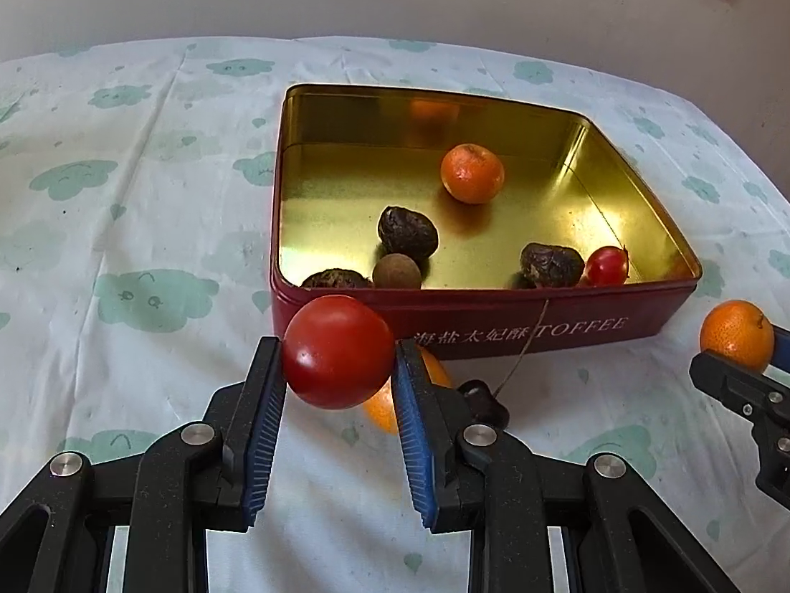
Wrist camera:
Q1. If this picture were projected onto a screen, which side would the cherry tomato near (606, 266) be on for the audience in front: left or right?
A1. right

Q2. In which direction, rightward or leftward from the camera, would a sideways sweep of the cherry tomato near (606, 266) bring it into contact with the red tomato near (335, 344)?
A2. leftward

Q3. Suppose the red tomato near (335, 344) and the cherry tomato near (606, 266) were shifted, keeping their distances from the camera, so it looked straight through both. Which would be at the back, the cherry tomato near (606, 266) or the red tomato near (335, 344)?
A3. the cherry tomato

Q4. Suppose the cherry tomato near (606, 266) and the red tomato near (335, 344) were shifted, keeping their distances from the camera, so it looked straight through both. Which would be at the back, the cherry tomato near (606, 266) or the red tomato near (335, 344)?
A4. the cherry tomato

